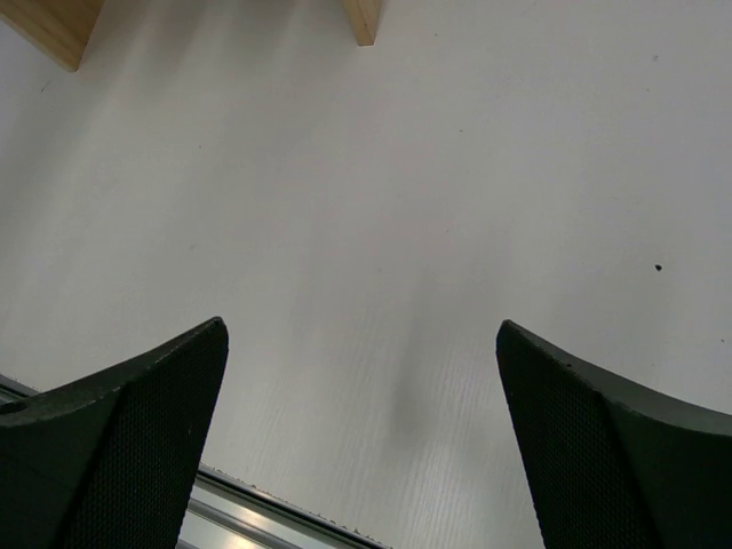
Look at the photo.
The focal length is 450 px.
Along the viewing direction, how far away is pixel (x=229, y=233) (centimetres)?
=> 40.3 cm
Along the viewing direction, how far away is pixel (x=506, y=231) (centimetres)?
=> 33.0 cm
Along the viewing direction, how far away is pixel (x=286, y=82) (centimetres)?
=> 43.3 cm
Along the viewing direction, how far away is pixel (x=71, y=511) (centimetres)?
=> 7.2 cm
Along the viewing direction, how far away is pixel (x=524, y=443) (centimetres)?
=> 12.2 cm
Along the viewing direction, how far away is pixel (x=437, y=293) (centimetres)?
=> 33.3 cm
